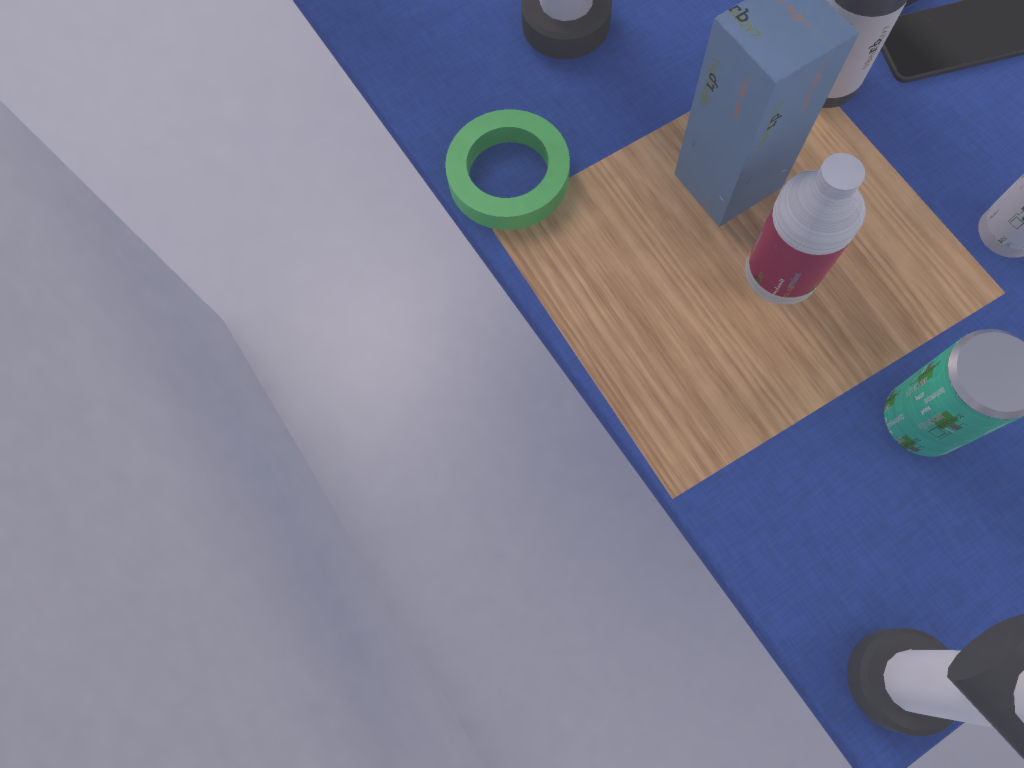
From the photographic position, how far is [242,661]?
0.623m

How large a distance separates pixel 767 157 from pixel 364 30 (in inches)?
17.15

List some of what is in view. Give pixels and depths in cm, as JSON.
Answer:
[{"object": "can", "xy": [959, 394], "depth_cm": 54.8}]

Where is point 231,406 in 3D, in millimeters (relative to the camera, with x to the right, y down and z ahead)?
(-419, 34, 1190)

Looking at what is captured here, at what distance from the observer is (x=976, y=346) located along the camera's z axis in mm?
554

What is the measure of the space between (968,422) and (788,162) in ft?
0.872

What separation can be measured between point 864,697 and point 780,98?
43.3 cm

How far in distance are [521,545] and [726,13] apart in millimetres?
1090

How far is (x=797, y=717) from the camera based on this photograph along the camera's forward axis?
4.498 feet

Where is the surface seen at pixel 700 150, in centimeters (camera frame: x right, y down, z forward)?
(16.1, -19.9, 68.0)

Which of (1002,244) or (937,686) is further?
(1002,244)

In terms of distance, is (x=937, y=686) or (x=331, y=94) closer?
(x=937, y=686)

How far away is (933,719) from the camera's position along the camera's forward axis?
561 mm

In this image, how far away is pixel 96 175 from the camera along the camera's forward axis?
1.787 m

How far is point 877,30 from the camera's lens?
0.667 meters

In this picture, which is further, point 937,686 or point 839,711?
point 839,711

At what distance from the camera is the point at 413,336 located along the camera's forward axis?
162.7 cm

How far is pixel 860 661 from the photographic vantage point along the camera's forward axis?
1.906 ft
